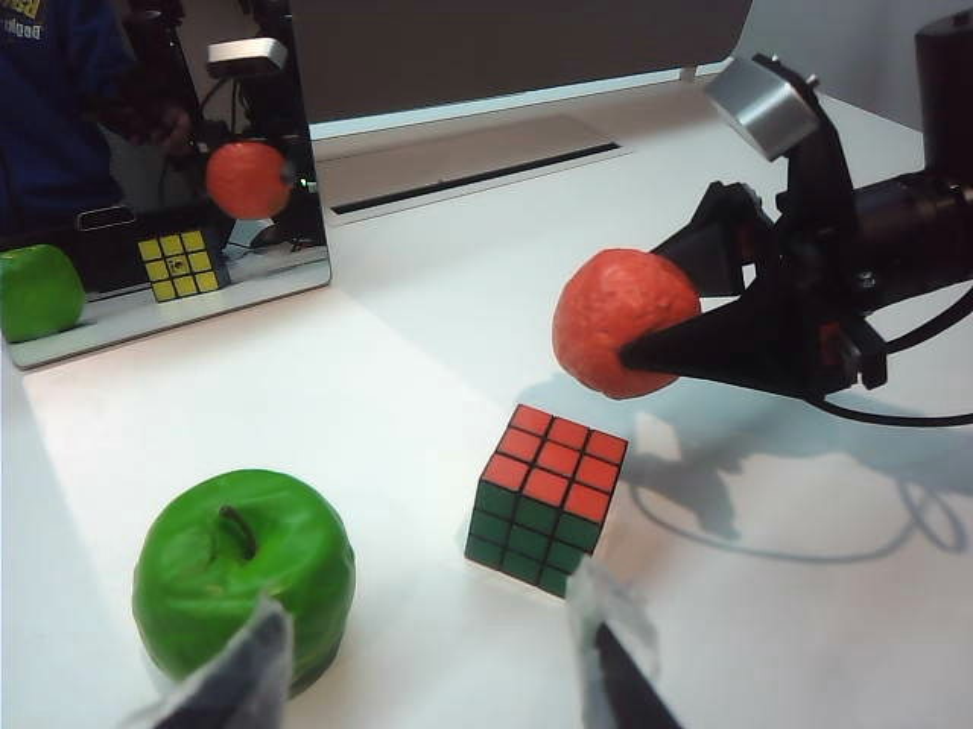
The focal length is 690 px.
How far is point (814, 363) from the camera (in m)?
0.288
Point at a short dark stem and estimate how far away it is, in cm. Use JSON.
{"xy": [228, 512], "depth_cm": 24.3}
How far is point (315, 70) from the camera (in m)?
0.635
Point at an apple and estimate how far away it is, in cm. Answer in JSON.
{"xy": [248, 535], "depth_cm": 25.0}
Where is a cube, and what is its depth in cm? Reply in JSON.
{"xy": [549, 479], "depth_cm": 30.5}
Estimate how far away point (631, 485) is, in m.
0.389
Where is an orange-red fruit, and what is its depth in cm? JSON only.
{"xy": [627, 295], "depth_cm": 31.8}
